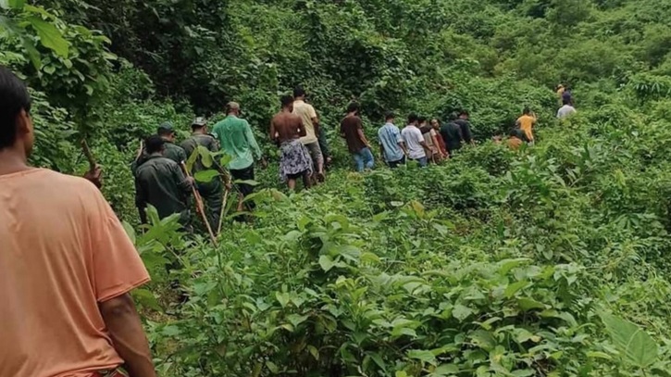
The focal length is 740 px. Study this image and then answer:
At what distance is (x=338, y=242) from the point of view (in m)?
3.21

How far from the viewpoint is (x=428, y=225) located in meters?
5.38

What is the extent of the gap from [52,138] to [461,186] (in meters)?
5.81

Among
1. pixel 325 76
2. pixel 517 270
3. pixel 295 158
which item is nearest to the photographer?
pixel 517 270

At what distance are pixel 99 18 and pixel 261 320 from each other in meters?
10.2

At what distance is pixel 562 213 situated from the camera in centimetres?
556

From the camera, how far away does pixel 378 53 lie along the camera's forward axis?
16.5 metres

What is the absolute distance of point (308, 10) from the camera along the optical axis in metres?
16.5

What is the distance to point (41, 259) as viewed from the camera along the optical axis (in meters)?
1.82

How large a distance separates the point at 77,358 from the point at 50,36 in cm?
92

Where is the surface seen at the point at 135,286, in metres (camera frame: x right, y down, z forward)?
(-0.52, 0.26, 1.93)

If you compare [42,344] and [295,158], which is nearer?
[42,344]

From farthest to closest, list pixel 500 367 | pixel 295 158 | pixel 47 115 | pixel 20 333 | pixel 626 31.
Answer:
pixel 626 31, pixel 295 158, pixel 47 115, pixel 500 367, pixel 20 333

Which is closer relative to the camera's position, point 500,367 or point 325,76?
point 500,367

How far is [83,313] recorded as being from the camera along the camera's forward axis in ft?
6.13

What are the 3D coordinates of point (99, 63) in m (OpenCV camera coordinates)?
(-1.68, -0.89, 5.26)

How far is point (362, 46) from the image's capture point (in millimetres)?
16469

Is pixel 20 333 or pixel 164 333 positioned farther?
pixel 164 333

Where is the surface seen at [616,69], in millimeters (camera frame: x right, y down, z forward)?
(9370, -3945, 24578)

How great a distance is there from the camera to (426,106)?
17234 millimetres

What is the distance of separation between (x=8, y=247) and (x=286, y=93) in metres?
12.2

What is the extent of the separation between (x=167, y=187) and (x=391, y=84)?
11.0 metres

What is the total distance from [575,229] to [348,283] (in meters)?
3.30
